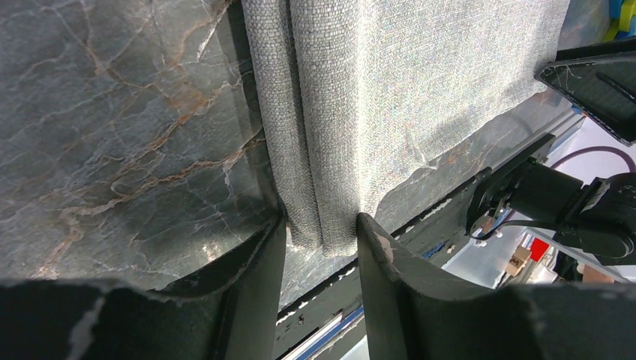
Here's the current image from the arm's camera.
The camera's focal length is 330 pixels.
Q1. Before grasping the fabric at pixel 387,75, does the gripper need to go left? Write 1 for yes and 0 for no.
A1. 0

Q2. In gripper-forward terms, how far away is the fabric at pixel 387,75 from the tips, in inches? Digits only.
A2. 1.9

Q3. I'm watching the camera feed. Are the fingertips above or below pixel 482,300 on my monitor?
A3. above

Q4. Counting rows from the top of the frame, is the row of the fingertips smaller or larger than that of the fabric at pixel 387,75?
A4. larger

